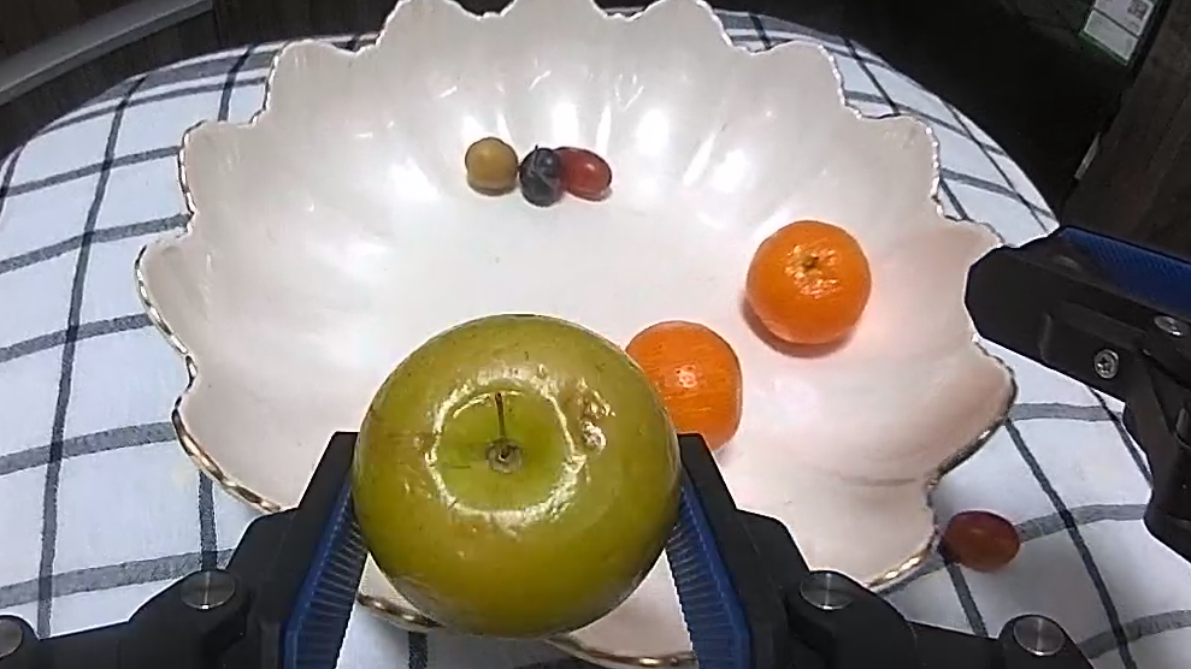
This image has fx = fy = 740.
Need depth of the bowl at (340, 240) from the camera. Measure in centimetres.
approx. 28.3 centimetres

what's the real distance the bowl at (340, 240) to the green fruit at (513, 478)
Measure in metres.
approx. 0.209 metres

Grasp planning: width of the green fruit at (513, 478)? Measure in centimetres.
approx. 4.3 centimetres

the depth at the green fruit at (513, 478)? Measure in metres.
approx. 0.088 metres

